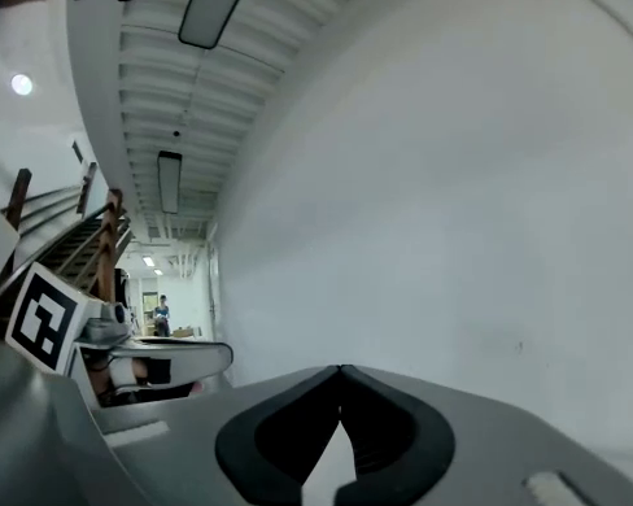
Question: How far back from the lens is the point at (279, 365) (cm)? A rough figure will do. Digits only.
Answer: 98

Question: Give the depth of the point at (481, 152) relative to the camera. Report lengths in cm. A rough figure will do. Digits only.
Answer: 30

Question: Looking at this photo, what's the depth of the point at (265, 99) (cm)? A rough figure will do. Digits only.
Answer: 142

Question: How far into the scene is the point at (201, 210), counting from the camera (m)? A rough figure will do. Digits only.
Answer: 2.95

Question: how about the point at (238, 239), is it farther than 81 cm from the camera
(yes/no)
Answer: Yes

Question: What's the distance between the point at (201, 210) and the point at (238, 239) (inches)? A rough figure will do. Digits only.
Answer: 71

